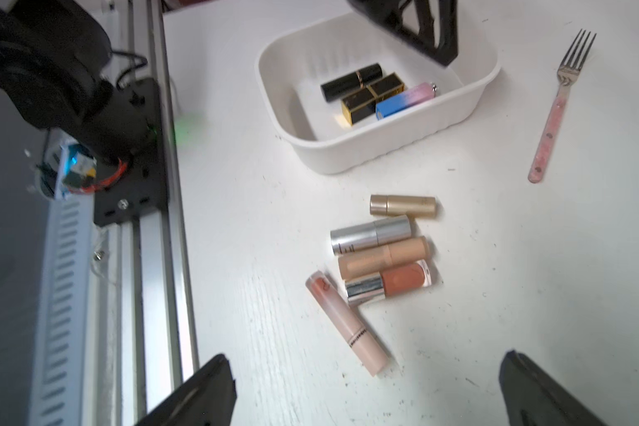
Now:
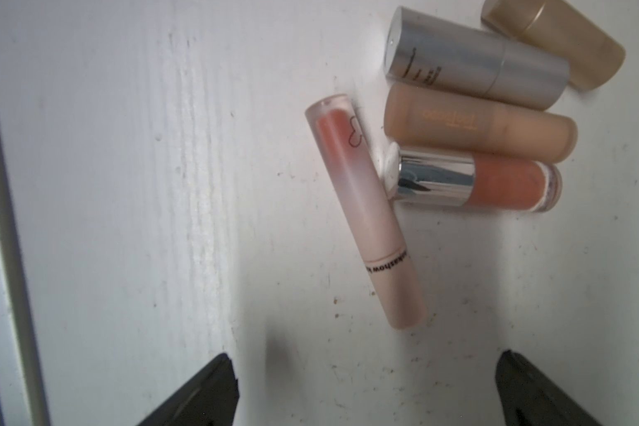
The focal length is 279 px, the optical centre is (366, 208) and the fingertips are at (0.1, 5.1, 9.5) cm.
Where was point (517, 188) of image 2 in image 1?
[409, 277]
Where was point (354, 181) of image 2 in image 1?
[331, 304]
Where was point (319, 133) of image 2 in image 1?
[312, 290]
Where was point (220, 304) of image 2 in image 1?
[286, 396]
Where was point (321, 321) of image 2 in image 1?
[339, 391]
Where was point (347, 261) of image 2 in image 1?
[343, 350]
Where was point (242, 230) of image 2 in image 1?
[290, 350]
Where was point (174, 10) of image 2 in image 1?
[252, 267]
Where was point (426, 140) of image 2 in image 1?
[357, 274]
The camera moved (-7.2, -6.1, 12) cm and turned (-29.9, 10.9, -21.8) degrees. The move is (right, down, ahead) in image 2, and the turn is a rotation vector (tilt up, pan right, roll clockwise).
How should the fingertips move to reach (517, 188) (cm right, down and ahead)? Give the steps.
Same point in image 1: (409, 277)
Lens distortion: small
Corrected for the turn = (409, 277) rotated by (29.9, -10.9, 21.8) degrees = (355, 132)
Shift in x = 355 - 517 = -162 px
Pixels from centre = 355 - 366 = -11 px
Depth = (focal length · move right - pixels from centre · move ahead) / shift = (279 · (-7.2) - (-11) · 12) / (-162) = (-2008.8 - (-132)) / (-162) = -1876.8 / (-162) = 11.6 cm
Right of the camera = (x - centre x) · depth / focal length = (517 - 366) · 11.6 / 279 = 6.3 cm
Down from the camera = (y - centre y) · depth / focal length = (188 - 208) · 11.6 / 279 = -0.8 cm
From the fingertips = (right, down, depth) - fingertips = (6.3, -0.8, 11.6) - (0.1, 5.1, 9.5) = (6.2, -5.9, 2.1) cm
Would closing now pinch that exact spot? no
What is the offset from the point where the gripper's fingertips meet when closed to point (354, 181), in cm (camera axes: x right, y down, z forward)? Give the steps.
Same point in image 1: (331, 304)
Lens distortion: small
Corrected for the turn = (331, 304) rotated by (29.9, -10.9, 21.8) degrees = (270, 127)
Shift in x = 270 - 354 = -84 px
Pixels from centre = 270 - 366 = -96 px
Depth = (focal length · move right - pixels from centre · move ahead) / shift = (279 · (-7.2) - (-96) · 12) / (-84) = (-2008.8 - (-1152)) / (-84) = -856.8 / (-84) = 10.2 cm
Right of the camera = (x - centre x) · depth / focal length = (354 - 366) · 10.2 / 279 = -0.4 cm
Down from the camera = (y - centre y) · depth / focal length = (181 - 208) · 10.2 / 279 = -1.0 cm
From the fingertips = (right, down, depth) - fingertips = (-0.4, -1.0, 10.2) - (0.1, 5.1, 9.5) = (-0.5, -6.1, 0.7) cm
Would closing now pinch that exact spot? no
